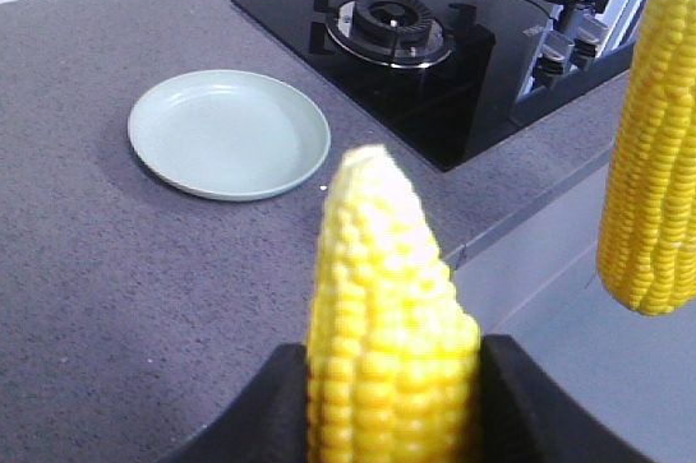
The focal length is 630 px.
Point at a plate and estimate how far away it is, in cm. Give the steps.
Location: (221, 134)
Edge pixels: (129, 135), (330, 135)
Size in pixels = 330 - 129 = 201 px
Real size ≈ 19.7 cm
Distance = focal length · real size / size in pixels = 630 · 19.7 / 201 = 61.7 cm
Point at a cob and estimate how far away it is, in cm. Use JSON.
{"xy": [681, 140], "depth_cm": 21.2}
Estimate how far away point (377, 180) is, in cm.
11.0
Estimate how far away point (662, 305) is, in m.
0.253
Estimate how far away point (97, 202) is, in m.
0.575
